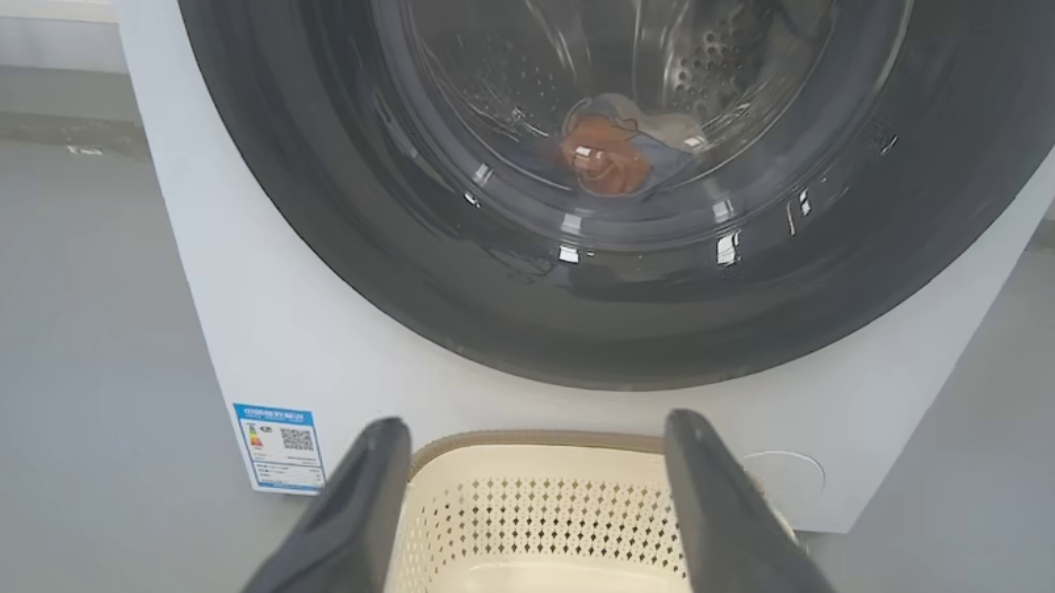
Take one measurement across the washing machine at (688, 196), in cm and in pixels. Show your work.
Actual span ≈ 55.9 cm
Edges: (164, 196), (1050, 196)
Apparent span = 1050 - 164 = 886 px
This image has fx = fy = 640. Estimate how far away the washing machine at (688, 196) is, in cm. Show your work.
Depth = focal length · actual span / apparent span = 640 · 55.9 / 886 = 40.4 cm
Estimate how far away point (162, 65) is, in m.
0.359
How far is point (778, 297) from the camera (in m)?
0.400
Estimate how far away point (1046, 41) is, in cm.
30.2
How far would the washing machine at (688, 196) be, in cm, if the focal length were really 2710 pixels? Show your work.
Depth = focal length · actual span / apparent span = 2710 · 55.9 / 886 = 171.0 cm
